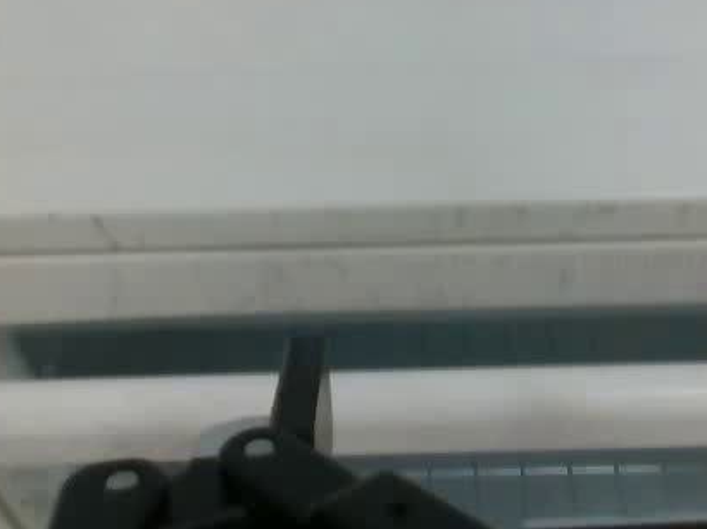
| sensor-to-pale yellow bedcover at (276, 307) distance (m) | No pale yellow bedcover visible. |
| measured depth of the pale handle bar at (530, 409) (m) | 0.256 |
